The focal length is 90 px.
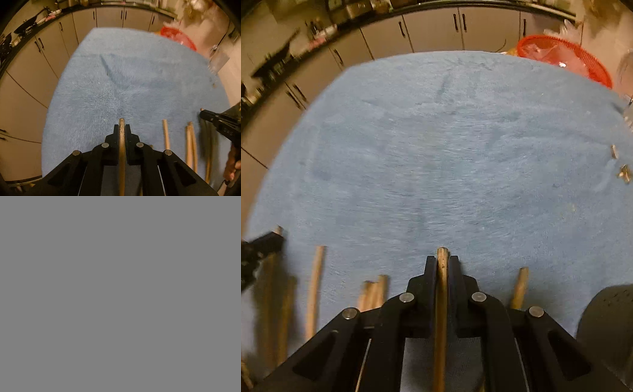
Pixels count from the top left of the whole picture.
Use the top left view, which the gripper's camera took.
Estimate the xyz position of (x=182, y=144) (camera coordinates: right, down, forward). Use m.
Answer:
(0.119, 0.080, 0.135)

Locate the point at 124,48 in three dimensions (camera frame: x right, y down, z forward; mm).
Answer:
(13, -157, 231)

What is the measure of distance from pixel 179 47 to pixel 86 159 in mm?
466

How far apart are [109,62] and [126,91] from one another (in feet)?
0.290

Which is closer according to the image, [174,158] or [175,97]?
[174,158]

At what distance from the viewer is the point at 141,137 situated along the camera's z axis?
0.140 meters

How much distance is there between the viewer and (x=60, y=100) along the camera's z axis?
156mm

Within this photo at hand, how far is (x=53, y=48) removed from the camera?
2.223 feet

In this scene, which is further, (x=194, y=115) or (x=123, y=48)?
(x=123, y=48)

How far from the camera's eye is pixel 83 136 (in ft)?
0.443

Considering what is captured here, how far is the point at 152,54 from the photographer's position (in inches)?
9.04

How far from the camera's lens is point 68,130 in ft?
0.446

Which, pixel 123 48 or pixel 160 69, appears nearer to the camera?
pixel 160 69

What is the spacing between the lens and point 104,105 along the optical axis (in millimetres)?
159

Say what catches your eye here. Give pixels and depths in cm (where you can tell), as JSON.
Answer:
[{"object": "blue towel", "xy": [120, 75], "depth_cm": 18.8}, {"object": "wooden chopstick", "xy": [121, 144]}]

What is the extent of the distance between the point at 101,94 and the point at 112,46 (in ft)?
0.542

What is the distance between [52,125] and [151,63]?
26.1cm

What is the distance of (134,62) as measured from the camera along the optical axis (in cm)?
20.8
